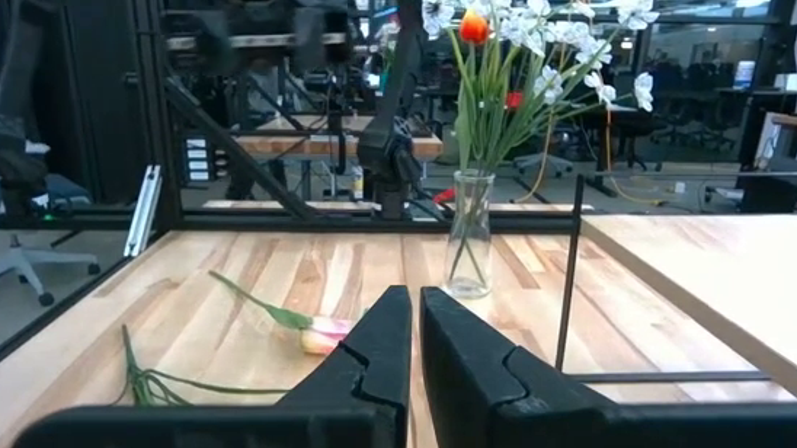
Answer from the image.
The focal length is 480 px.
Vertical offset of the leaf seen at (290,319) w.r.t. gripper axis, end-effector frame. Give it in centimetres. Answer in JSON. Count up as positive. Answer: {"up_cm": -20.0}
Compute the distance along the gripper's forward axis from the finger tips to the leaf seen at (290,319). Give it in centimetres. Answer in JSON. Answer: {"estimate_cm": 32.4}
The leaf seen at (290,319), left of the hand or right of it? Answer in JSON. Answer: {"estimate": "left"}
